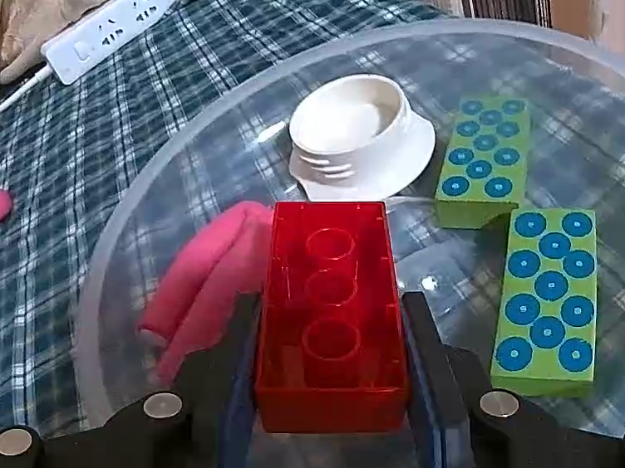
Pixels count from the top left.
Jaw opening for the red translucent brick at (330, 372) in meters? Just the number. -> 0.031
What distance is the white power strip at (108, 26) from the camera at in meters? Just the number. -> 0.446
